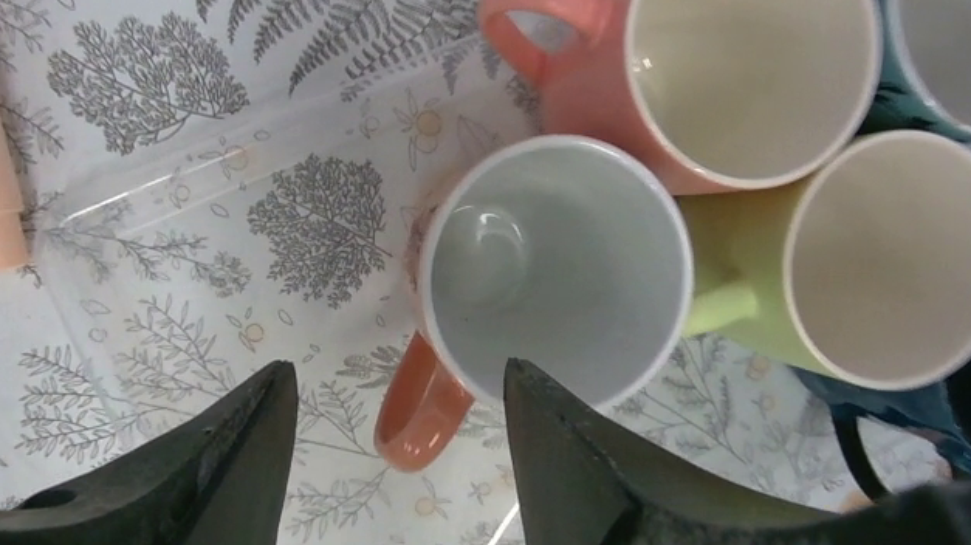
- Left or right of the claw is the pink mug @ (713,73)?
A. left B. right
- B
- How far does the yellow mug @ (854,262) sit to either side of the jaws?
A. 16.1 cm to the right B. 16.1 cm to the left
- A
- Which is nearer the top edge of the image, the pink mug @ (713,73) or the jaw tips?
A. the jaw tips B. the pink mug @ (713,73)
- B
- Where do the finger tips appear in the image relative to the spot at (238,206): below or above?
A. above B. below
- B
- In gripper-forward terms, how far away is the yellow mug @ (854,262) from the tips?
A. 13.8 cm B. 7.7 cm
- B
